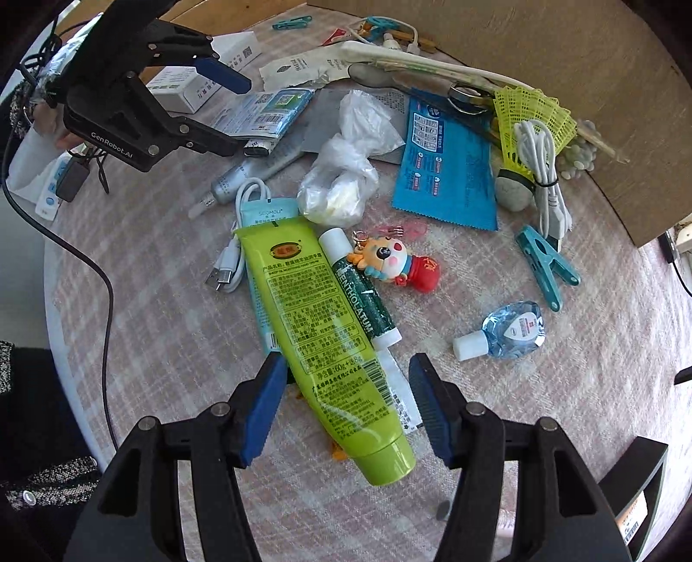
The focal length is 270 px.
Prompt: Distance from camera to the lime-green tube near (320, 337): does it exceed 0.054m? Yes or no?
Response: Yes

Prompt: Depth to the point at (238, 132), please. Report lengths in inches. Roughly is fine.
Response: It's roughly 6in from the lens.

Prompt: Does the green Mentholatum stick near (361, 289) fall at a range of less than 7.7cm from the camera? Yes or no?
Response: No

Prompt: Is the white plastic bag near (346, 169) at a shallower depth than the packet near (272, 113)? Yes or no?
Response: Yes

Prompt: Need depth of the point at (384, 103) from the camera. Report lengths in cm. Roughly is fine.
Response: Maybe 16cm.

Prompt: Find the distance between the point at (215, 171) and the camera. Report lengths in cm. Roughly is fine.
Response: It's roughly 18cm from the lens.

